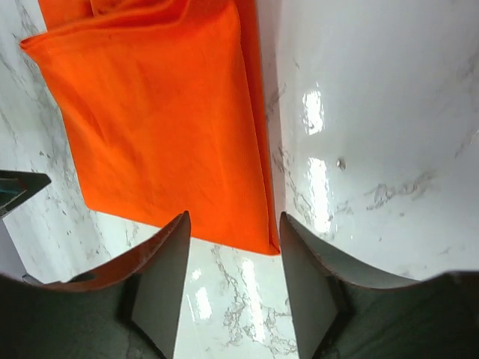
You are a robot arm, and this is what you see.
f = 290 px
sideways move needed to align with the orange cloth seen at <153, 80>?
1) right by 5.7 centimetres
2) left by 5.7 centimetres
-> 2
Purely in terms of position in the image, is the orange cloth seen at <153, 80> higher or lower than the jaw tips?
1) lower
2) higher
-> 2
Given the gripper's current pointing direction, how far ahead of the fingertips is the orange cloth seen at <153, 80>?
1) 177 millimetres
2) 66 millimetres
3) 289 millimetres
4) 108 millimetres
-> 4
